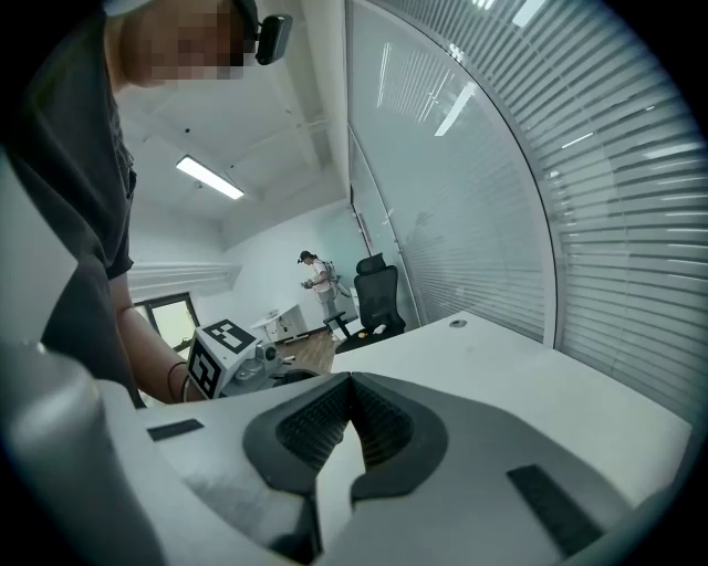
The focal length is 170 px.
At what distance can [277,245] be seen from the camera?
125.44 inches

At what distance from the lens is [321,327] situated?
10.933 ft

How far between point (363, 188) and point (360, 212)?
146.0 cm

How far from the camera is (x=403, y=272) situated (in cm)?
136.1

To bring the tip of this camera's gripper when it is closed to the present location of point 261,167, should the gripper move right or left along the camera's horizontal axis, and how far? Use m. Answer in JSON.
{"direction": "left", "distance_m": 1.686}

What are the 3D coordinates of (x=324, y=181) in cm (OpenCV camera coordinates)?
(-63.8, -217.3, 312.2)

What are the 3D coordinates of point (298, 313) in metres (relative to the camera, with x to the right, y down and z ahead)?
(-1.168, 0.549, 3.297)

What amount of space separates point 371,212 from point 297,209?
2.099 m

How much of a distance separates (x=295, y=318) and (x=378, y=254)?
2.464 metres

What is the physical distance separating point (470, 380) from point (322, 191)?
3676 millimetres

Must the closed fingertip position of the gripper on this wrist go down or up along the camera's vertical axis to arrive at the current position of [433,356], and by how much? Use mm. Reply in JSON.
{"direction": "down", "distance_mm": 157}

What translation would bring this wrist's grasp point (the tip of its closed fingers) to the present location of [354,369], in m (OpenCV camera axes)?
(0.004, 0.227, 0.423)

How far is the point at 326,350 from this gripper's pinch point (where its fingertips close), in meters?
2.539

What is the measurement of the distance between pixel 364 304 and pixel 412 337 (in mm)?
1059

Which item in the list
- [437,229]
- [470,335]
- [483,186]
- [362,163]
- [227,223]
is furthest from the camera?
[227,223]

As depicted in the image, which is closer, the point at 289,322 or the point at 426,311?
the point at 426,311

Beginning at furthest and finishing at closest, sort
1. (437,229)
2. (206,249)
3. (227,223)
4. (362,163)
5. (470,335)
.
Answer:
(227,223) > (206,249) > (362,163) > (437,229) > (470,335)

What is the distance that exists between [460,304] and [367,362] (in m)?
0.488

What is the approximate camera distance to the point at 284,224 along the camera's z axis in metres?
3.160

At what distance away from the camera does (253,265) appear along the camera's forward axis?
320.3cm

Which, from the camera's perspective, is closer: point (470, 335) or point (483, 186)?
point (483, 186)

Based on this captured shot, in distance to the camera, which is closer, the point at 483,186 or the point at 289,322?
the point at 483,186

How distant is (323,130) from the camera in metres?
2.220

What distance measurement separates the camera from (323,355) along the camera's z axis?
2330 mm

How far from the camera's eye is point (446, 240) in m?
0.647

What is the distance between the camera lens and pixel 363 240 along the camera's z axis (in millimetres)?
3231

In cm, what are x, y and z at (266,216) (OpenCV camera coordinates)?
(-187.9, -148.2, 313.6)
